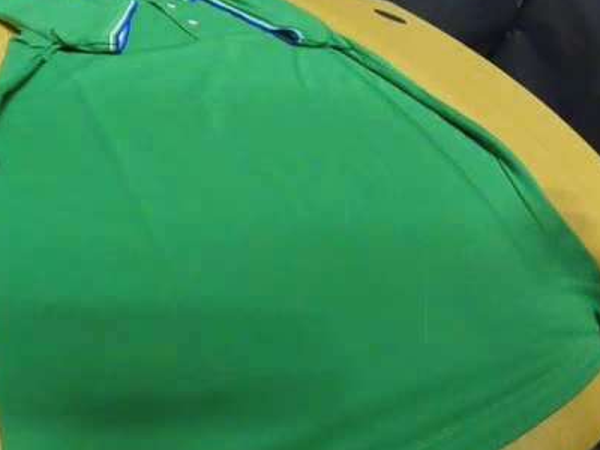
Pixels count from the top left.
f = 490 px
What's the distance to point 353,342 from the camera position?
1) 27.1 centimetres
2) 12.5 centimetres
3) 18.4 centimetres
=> 3
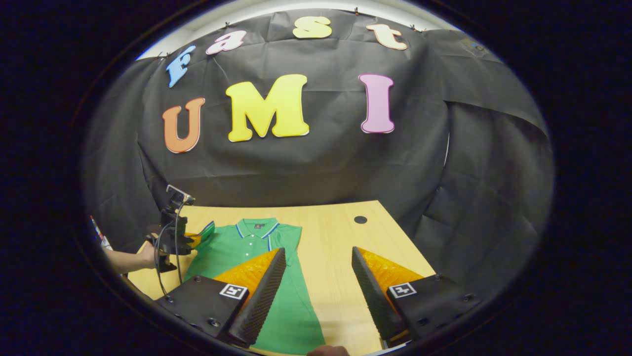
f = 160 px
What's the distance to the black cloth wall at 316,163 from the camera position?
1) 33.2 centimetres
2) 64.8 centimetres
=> 2
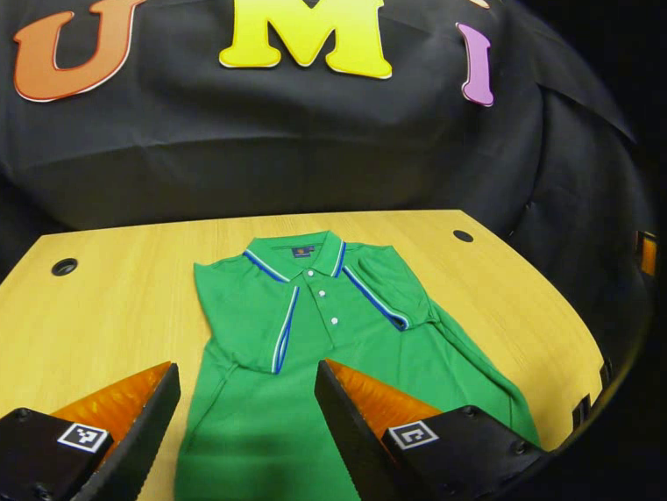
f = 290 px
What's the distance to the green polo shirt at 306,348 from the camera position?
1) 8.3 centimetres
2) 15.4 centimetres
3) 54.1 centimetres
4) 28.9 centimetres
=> 4
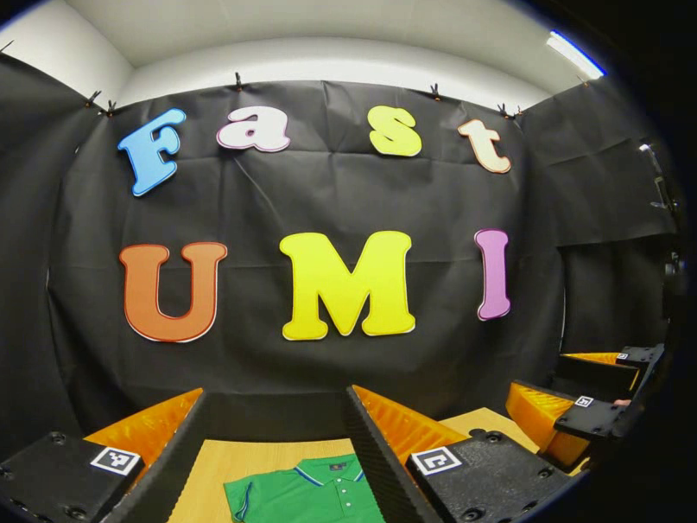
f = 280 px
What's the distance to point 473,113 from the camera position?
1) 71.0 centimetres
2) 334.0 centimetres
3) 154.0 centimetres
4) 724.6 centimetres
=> 1
